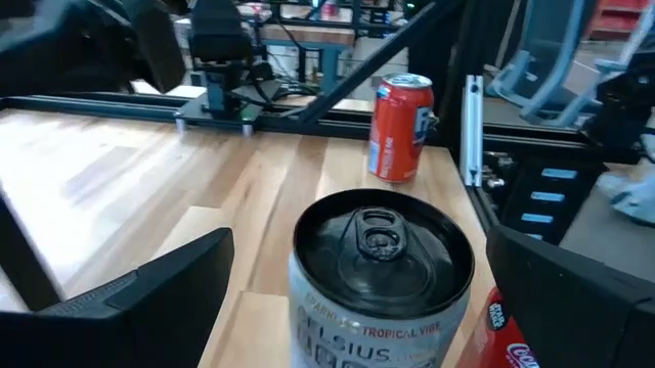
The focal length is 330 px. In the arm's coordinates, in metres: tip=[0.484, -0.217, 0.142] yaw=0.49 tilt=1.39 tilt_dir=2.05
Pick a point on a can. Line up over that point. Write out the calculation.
Can: at (381, 259)
Going straight down, the gripper lands at: (360, 244)
Offset right in the picture ≈ 0.005 m
Offset up in the picture ≈ -0.012 m
Picture right, in the arm's axes = (cos(yaw), sin(yaw)) = (cos(0.49), sin(0.49)) = (0.882, 0.471)
Picture up, in the arm's axes = (-sin(yaw), cos(yaw)) = (-0.471, 0.882)
Move = offset right × picture right + offset up × picture up = 0.005 × (0.882, 0.471) + (-0.012) × (-0.471, 0.882) = (0.010, -0.008) m
New position = tip + move = (0.484, -0.217) + (0.010, -0.008) = (0.494, -0.225) m
Length of the move = √(0.010² + (-0.008)²) = 0.013 m
Lined up already (within 0.02 m)? 0.013 < 0.02, so yes
